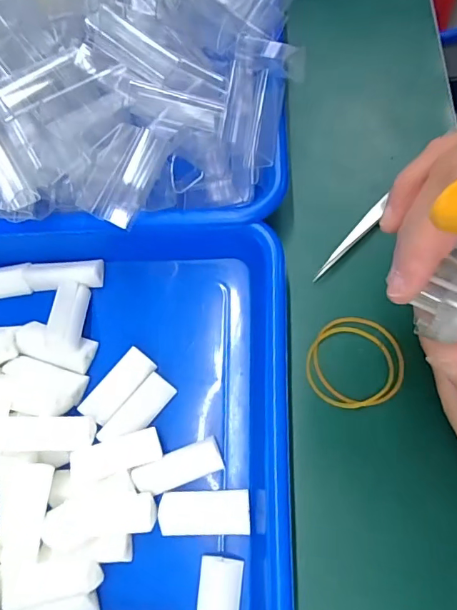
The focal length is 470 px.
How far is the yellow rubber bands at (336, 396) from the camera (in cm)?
26.5
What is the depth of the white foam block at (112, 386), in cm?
26.4
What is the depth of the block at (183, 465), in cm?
24.8
